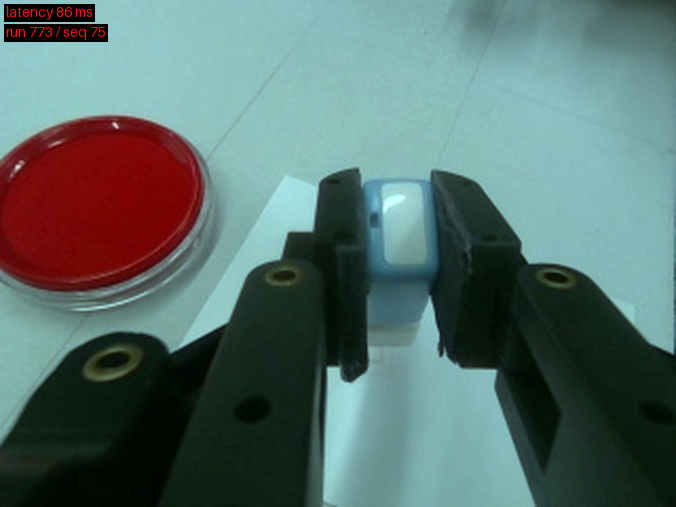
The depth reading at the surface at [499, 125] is 22 cm.
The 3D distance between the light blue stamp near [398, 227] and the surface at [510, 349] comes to 4 cm.
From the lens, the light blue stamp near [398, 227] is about 10 cm away.
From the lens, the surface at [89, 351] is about 6 cm away.
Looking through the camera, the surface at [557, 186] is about 20 cm away.
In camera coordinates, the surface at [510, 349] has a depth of 8 cm.
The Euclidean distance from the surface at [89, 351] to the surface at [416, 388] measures 11 cm.
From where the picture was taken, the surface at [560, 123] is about 22 cm away.
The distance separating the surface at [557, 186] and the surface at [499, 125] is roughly 4 cm.
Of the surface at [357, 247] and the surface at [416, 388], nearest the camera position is the surface at [357, 247].
